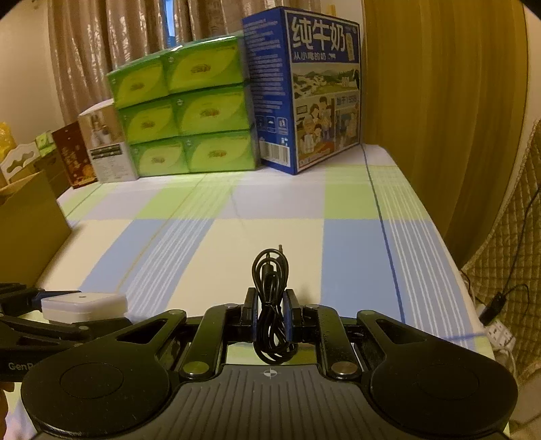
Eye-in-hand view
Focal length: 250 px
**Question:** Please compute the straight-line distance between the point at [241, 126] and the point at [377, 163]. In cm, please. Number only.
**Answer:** 26.1

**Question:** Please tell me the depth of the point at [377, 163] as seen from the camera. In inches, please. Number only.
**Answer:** 17.2

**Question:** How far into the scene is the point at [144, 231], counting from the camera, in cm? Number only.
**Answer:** 33.8

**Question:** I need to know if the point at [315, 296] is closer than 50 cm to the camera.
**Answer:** Yes

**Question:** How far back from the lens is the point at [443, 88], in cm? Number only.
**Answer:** 39.5

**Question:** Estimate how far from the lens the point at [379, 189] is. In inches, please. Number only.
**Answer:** 14.2

